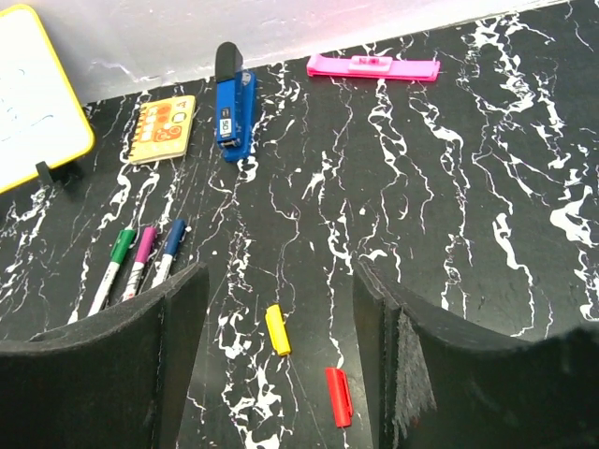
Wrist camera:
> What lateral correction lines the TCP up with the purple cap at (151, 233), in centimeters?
left: 15.2 cm
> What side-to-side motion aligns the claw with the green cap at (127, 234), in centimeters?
left: 18.2 cm
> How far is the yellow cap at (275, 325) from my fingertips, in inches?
7.0 in
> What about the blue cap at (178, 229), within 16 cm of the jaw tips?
no
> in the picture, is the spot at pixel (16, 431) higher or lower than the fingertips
lower
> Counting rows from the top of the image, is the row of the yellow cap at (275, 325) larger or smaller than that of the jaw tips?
larger
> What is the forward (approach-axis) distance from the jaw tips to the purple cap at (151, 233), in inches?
6.8 in
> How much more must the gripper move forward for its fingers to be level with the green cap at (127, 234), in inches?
7.0 in
